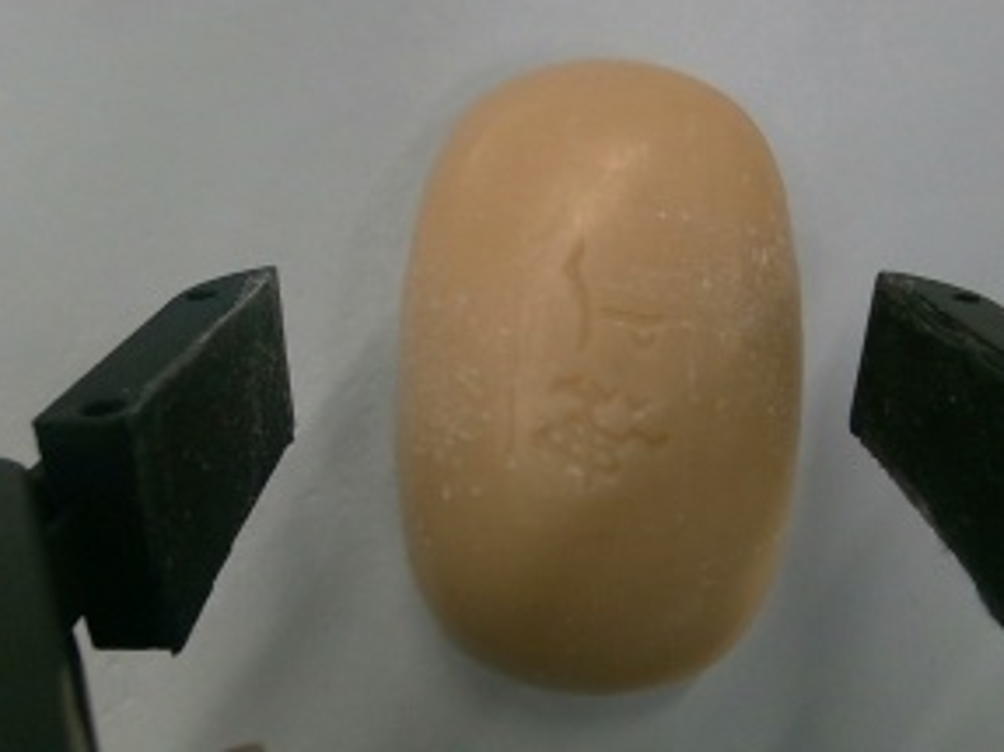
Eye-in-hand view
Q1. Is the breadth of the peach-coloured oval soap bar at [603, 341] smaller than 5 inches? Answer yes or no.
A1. Yes

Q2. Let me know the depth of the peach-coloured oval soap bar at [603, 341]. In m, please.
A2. It's about 0.101 metres away.

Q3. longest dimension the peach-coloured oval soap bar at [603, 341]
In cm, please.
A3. 8.9 centimetres or so.

